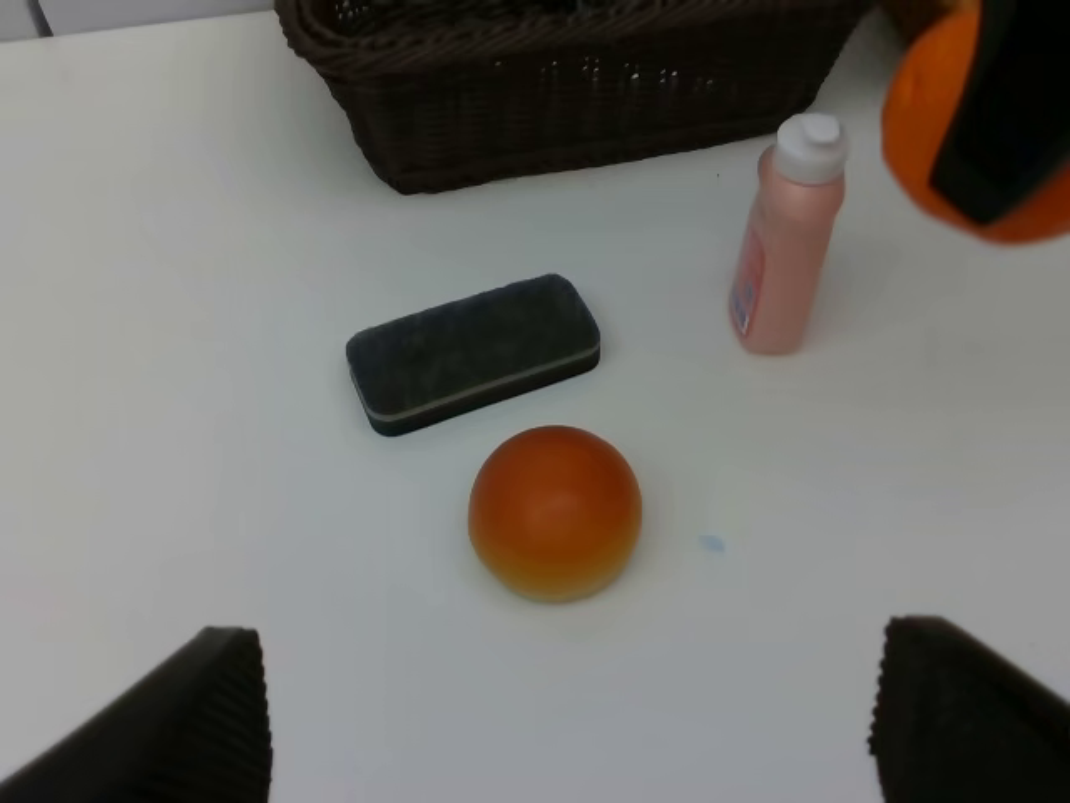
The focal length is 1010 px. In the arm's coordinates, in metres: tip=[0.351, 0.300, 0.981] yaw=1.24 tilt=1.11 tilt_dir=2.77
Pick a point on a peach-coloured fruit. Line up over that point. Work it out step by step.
Peach-coloured fruit: at (555, 511)
Going straight down, the gripper lands: below the picture
Offset right in the picture ≈ 0.016 m
Offset up in the picture ≈ 0.158 m
Picture right, in the arm's axes = (cos(yaw), sin(yaw)) = (cos(1.24), sin(1.24)) = (0.325, 0.946)
Picture up, in the arm's axes = (-sin(yaw), cos(yaw)) = (-0.946, 0.325)
Move = offset right · picture right + offset up · picture up = 0.016 · (0.325, 0.946) + 0.158 · (-0.946, 0.325) = (-0.144, 0.066) m
New position = tip + move = (0.351, 0.300) + (-0.144, 0.066) = (0.207, 0.366) m
Distance to move = √((-0.144)² + 0.066²) = 0.158 m
Lined up before moving (within 0.02 m)? 0.158 ≥ 0.02, so no
